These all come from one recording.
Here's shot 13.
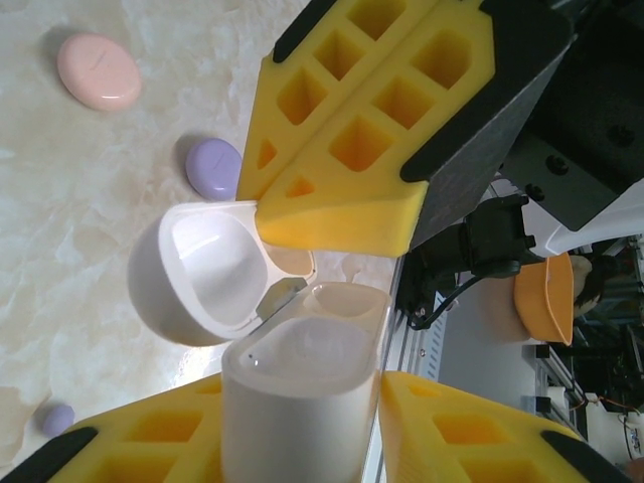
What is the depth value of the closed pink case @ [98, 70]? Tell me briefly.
Roughly 10 inches.

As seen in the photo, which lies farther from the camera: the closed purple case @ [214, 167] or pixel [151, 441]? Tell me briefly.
Farther: the closed purple case @ [214, 167]

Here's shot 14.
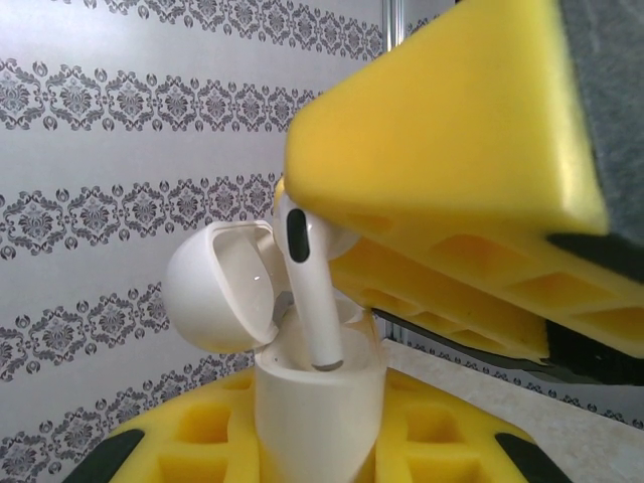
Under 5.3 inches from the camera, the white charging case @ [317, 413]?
yes

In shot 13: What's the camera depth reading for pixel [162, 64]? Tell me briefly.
About 12 inches.

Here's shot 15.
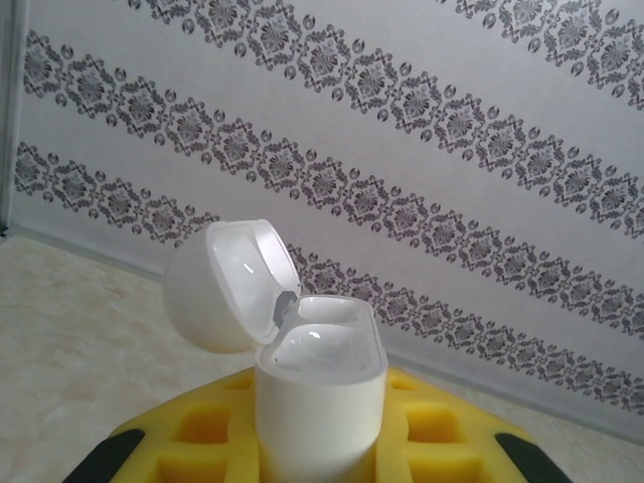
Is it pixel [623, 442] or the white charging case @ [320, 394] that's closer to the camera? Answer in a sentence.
The white charging case @ [320, 394] sits closer.

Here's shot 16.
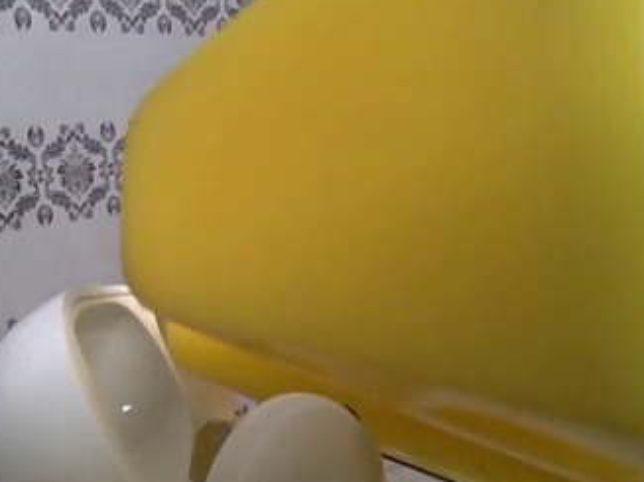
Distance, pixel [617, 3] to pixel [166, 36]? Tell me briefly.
Best guess: 25 inches.

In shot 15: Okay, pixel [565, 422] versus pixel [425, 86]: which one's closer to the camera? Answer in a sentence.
Pixel [425, 86] is in front.

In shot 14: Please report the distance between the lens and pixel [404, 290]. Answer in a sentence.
Pixel [404, 290] sits about 3 inches away.

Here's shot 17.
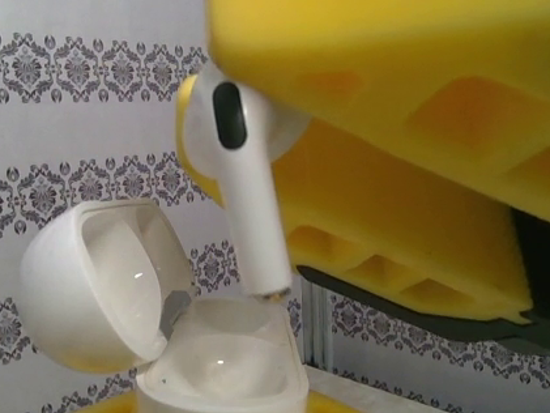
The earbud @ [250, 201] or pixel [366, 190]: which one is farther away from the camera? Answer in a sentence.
It would be pixel [366, 190].

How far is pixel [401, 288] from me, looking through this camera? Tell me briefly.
Somewhere near 4 inches.

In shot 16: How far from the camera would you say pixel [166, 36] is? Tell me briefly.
Somewhere near 25 inches.

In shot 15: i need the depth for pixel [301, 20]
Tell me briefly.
17 inches or so.

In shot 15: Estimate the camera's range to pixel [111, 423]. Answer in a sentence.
The camera is 14 inches from pixel [111, 423].

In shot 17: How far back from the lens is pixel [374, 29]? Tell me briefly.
Roughly 2 inches from the viewpoint.

